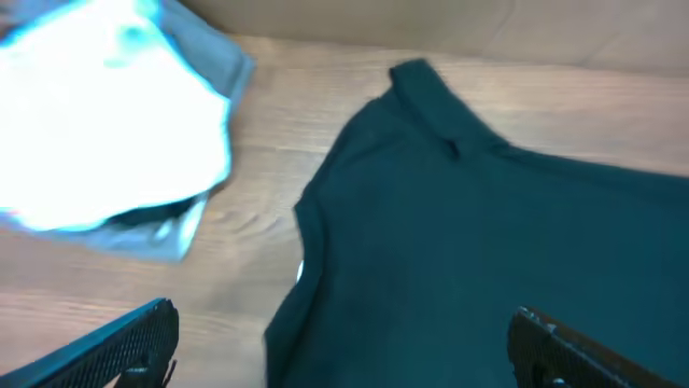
Relative to my fingers, the dark fabric seen at (x=463, y=226) is on my right.
